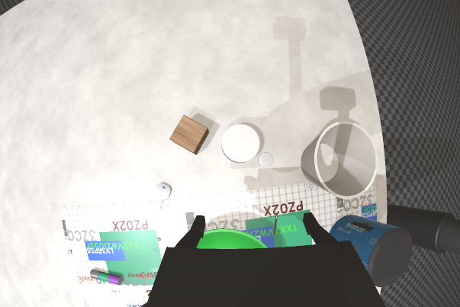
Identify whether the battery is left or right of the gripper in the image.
Relative to the end effector, the battery falls on the left.
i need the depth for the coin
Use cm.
From the viewpoint of this photo, the coin is 29.6 cm away.
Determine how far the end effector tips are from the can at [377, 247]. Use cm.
From the end effector fingertips to the can at [377, 247] it is 14.1 cm.
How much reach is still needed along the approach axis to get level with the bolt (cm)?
The axial distance from the jaws to the bolt is 9.0 cm.
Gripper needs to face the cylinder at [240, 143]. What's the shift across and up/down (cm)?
The sideways and vertical offset from the gripper's axis to the cylinder at [240, 143] is 1.1 cm to the left and 2.8 cm up.
